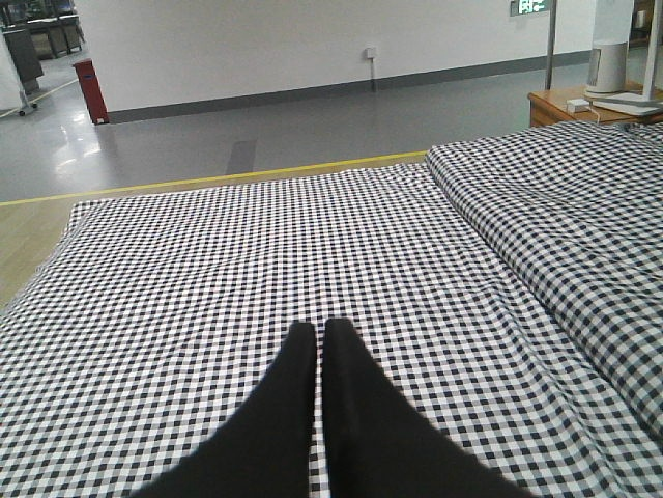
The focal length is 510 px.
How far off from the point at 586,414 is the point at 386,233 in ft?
1.872

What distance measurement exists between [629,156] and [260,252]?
83.2 cm

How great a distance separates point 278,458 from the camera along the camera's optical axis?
7.6 centimetres

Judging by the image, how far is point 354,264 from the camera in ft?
3.413

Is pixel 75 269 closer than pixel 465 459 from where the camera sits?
No

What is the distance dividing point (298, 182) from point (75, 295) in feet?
2.172

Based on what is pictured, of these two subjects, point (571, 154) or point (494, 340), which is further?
point (571, 154)

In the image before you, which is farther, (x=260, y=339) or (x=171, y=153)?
(x=171, y=153)

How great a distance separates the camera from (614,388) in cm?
65.5

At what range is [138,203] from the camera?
150.3 centimetres

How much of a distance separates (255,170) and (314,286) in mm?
2331

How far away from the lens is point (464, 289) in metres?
0.905

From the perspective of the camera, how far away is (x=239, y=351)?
84.4 centimetres

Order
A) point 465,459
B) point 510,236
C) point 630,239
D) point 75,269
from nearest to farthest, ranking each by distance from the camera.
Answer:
point 465,459 < point 630,239 < point 510,236 < point 75,269

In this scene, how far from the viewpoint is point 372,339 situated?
32.07 inches

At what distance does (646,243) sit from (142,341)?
857 millimetres

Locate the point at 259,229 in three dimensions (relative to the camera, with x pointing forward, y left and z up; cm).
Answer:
(123.9, 14.4, -0.8)

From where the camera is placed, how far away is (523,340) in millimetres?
752

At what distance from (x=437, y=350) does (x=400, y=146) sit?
101.81 inches

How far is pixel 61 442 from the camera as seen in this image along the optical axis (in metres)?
0.718

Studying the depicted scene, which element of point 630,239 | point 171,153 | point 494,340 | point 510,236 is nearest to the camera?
point 494,340

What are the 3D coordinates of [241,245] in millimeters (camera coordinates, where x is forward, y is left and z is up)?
(1179, 178, -43)

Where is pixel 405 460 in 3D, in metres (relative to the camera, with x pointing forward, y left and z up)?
(0.075, -0.013, -0.034)
